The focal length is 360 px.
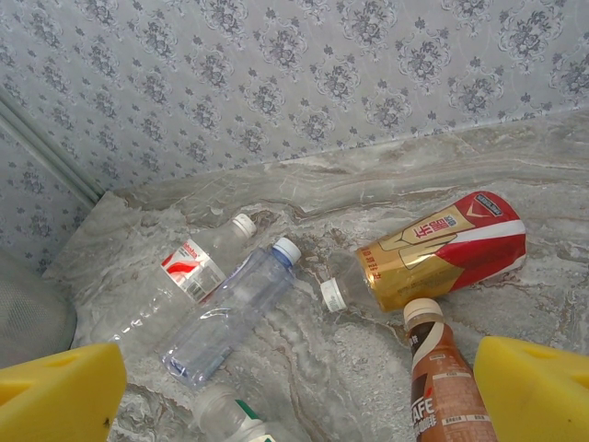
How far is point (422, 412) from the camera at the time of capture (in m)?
0.246

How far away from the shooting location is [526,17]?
40.1 centimetres

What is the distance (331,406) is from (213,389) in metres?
0.104

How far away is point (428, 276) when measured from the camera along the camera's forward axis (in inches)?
12.17

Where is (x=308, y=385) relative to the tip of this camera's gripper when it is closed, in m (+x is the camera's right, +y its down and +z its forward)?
(0.011, 0.117, 0.239)

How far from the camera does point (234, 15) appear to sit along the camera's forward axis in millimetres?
465

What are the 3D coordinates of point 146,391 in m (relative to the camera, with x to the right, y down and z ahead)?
(-0.164, 0.187, 0.391)

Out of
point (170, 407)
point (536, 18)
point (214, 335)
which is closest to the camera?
point (214, 335)

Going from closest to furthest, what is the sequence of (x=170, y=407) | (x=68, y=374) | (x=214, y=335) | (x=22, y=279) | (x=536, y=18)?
(x=68, y=374), (x=214, y=335), (x=170, y=407), (x=536, y=18), (x=22, y=279)

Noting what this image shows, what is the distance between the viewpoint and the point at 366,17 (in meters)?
0.434

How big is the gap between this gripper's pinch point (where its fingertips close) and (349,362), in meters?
0.263

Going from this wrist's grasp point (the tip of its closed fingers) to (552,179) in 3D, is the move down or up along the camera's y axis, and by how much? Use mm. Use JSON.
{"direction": "up", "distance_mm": 81}

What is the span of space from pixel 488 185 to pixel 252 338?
0.317 m

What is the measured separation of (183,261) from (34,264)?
0.469 metres

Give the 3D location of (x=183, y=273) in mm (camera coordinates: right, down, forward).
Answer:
(-130, 60, 416)

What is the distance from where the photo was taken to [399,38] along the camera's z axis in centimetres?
44.3

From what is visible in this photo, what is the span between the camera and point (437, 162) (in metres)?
0.466

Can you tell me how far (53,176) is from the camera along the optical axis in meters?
0.743

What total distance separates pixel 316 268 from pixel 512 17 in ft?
1.188

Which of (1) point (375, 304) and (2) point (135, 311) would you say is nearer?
(1) point (375, 304)

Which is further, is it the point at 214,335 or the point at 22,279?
the point at 22,279

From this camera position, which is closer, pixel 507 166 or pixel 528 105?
pixel 507 166

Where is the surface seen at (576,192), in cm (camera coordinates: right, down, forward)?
(28.7, -2.9, 36.4)

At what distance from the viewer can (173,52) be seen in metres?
0.521

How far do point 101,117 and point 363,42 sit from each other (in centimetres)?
47.8

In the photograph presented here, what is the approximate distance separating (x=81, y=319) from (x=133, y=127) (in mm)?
340

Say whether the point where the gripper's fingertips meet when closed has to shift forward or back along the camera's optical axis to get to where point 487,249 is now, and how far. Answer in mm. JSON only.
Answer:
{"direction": "forward", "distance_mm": 208}
